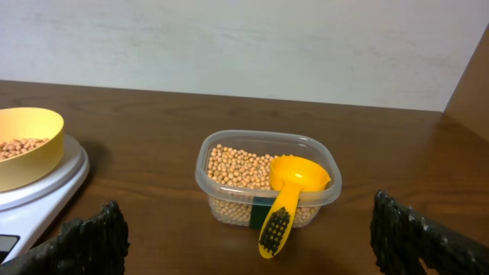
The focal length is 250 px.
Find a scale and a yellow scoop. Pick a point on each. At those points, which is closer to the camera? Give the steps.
Scale: at (33, 202), depth ~ 26.8 cm
Yellow scoop: at (299, 176), depth ~ 29.7 cm
Comparison: 26.8 < 29.7
Closer: scale
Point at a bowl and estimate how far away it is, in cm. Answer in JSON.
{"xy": [26, 122], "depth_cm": 31.3}
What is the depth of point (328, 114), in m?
0.590
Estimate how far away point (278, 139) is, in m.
0.336
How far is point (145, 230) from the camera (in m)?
0.279
